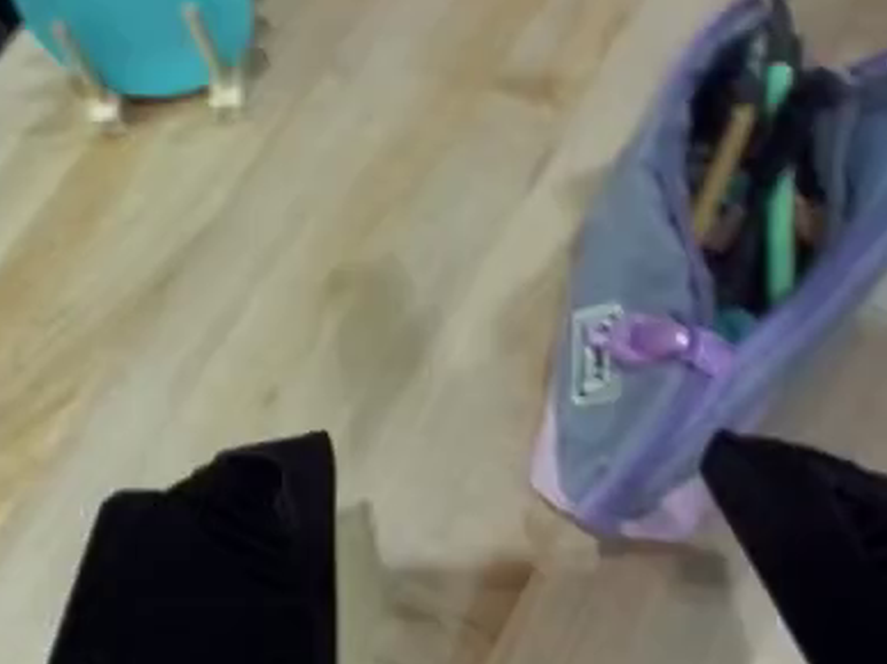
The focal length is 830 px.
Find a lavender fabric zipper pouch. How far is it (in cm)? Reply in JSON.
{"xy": [686, 337], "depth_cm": 28.3}
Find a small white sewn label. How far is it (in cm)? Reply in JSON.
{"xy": [594, 372], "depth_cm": 32.7}
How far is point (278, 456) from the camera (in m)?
0.176
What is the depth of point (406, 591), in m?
0.365
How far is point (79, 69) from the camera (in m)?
0.424
